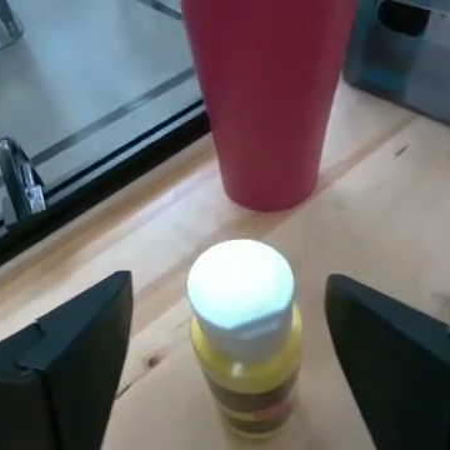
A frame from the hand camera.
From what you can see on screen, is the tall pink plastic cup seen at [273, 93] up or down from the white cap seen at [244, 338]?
up
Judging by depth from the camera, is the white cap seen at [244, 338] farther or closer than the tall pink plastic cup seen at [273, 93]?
closer
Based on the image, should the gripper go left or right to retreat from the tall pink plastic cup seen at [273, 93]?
left
